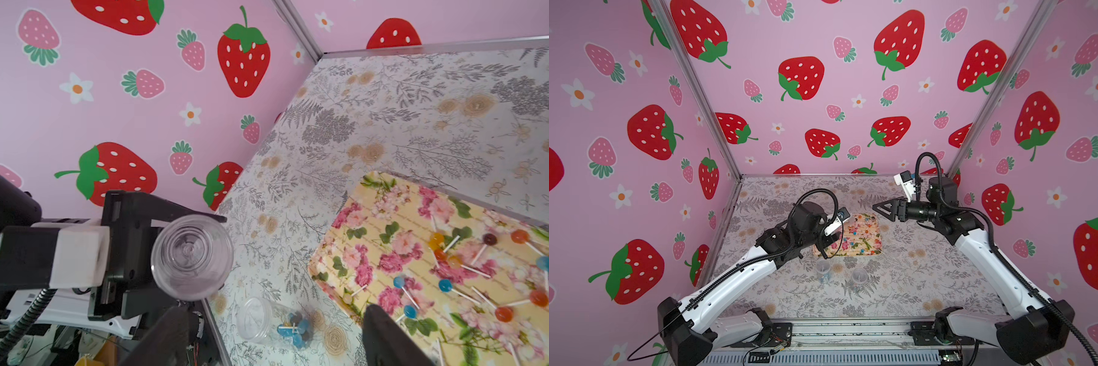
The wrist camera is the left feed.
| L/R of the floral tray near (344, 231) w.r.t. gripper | right |
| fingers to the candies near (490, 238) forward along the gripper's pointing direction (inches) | 7.4 |
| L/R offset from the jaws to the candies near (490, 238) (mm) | right 269 |
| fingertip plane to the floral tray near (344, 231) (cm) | 30.2 |
